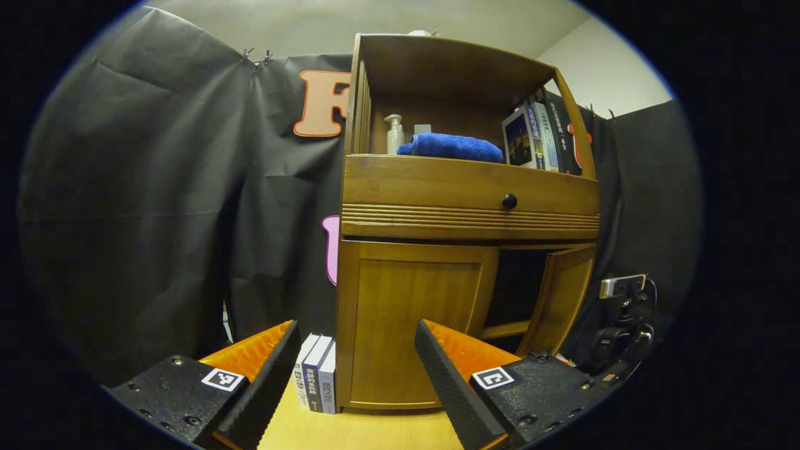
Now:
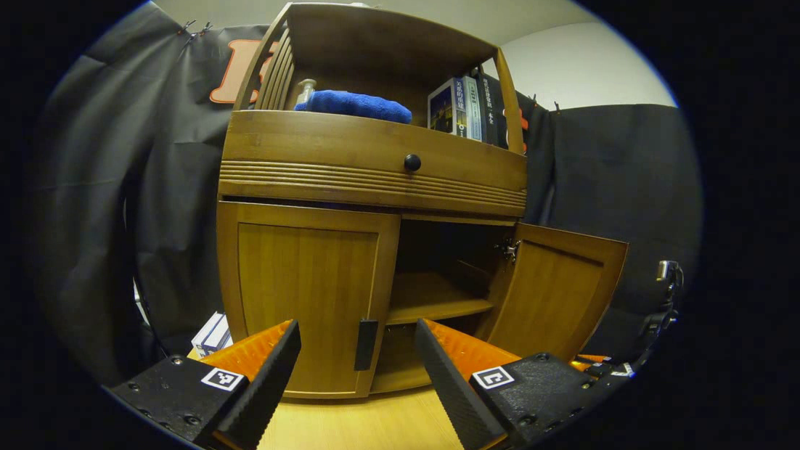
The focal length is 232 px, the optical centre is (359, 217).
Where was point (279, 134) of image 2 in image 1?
[395, 179]
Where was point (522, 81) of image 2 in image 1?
[575, 90]
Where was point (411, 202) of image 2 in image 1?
[509, 235]
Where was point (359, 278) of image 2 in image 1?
[463, 303]
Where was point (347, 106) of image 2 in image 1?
[448, 149]
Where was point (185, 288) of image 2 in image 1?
[276, 310]
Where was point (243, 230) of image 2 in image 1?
[364, 265]
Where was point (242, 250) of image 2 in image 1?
[362, 282]
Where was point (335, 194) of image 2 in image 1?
[447, 232]
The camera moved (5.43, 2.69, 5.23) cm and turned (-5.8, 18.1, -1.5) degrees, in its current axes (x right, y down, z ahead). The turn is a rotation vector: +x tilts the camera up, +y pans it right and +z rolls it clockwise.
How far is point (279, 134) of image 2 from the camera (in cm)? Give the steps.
Same point in image 1: (395, 179)
Lens distortion: too large to triangulate
Estimated depth ≈ 28.2 cm
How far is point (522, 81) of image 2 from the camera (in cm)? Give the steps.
Same point in image 1: (575, 90)
Lens distortion: too large to triangulate
Estimated depth ≈ 92.3 cm
